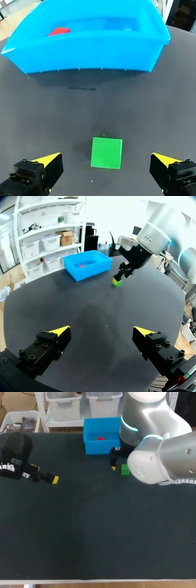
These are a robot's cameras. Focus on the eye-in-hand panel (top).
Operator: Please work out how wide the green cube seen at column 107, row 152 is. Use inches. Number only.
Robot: 1.1
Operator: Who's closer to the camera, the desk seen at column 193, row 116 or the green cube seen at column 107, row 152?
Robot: green cube
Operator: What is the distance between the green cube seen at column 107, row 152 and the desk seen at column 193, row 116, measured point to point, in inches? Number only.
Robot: 5.1
